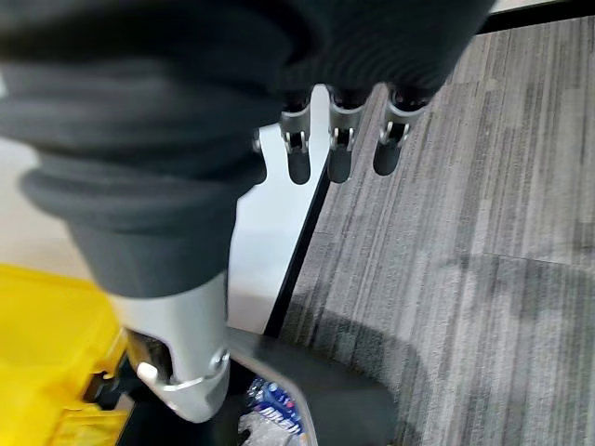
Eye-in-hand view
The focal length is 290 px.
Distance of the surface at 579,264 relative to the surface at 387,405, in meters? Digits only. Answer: 0.424
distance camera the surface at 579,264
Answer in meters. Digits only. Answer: 0.517
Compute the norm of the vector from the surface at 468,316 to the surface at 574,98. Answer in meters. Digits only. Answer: 0.524
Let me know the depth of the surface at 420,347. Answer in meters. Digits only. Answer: 0.586
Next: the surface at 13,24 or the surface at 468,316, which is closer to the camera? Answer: surface at 13,24
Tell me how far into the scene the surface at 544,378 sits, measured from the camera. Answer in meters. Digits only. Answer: 0.484
